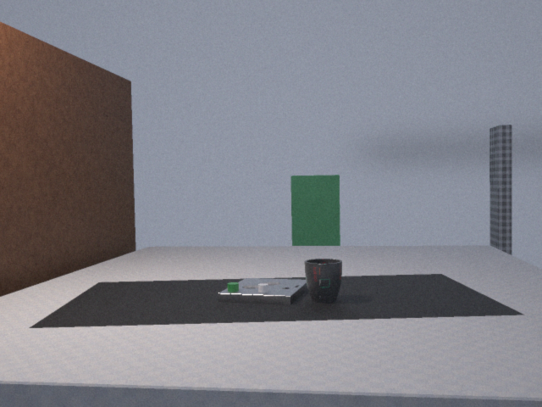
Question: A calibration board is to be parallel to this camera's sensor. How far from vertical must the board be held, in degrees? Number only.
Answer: 2

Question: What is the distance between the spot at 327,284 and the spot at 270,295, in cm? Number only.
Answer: 9.0

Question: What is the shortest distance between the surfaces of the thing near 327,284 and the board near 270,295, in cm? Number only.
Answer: 2.0

